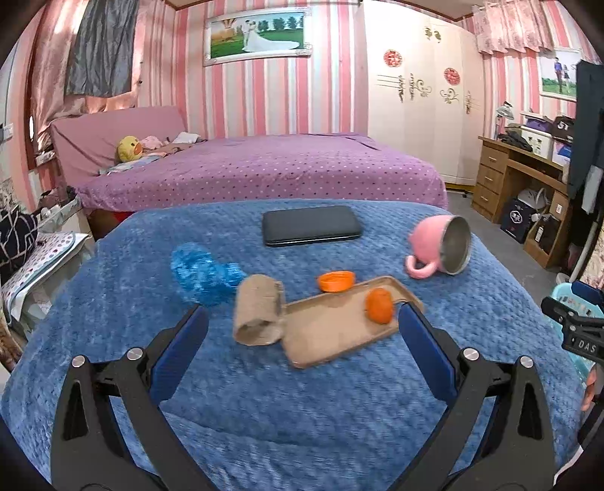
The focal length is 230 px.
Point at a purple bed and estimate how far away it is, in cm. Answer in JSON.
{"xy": [264, 170], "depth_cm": 95.9}
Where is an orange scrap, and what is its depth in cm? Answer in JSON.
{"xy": [379, 304], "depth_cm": 20.6}
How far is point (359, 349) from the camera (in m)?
0.191
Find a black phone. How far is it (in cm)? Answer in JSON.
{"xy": [311, 225], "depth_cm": 36.4}
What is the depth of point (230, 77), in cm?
226.7
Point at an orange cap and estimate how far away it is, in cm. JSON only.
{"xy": [336, 281], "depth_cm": 25.1}
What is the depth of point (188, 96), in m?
2.340
